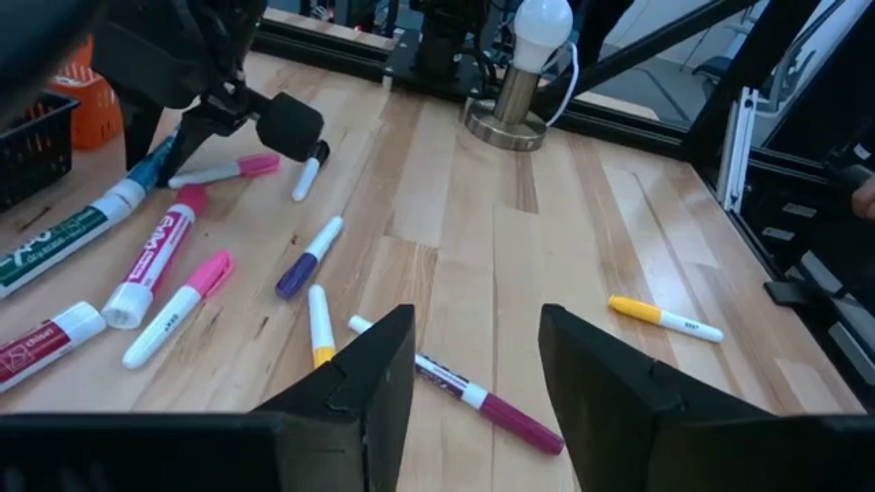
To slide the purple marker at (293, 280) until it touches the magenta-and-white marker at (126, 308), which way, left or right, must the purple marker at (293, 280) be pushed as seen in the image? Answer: left
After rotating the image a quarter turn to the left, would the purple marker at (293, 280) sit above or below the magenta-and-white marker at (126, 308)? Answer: above
